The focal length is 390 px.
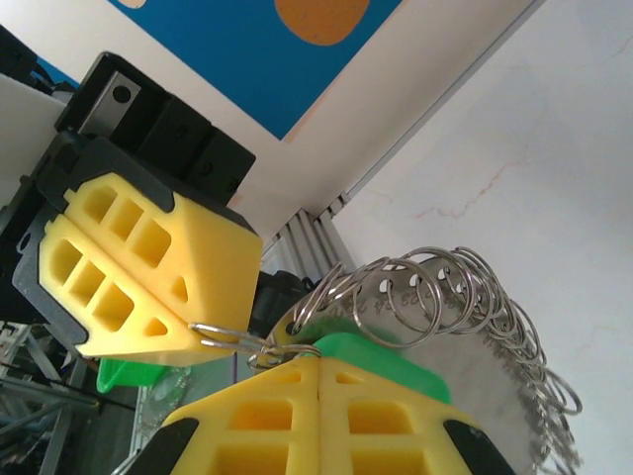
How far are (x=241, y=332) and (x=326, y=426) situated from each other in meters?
0.044

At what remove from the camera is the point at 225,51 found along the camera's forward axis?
1.939 ft

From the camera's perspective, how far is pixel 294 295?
45.5 cm

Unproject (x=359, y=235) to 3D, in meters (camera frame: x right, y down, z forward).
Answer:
(0.070, -0.004, 0.609)

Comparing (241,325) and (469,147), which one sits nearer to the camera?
(241,325)

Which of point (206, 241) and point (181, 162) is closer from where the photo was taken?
point (206, 241)

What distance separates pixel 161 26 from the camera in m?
0.553

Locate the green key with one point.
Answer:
(396, 359)

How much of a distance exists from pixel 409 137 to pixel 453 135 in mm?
109

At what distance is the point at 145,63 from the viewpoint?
22.51 inches

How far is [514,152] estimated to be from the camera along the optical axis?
1.544ft

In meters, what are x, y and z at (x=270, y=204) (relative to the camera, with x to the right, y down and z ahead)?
(-0.086, -0.065, 0.761)

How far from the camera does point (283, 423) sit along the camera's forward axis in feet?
0.237

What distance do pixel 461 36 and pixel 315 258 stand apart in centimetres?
46.5

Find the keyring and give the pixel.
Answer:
[445, 297]

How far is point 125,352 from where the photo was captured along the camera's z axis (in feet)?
0.327

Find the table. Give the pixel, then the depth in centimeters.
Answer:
[555,148], 43.2 centimeters

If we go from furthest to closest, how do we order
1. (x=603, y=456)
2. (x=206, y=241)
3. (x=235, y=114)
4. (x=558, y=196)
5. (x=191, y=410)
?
1. (x=235, y=114)
2. (x=558, y=196)
3. (x=603, y=456)
4. (x=206, y=241)
5. (x=191, y=410)

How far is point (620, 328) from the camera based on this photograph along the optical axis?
30.7 cm

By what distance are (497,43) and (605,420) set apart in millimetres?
571
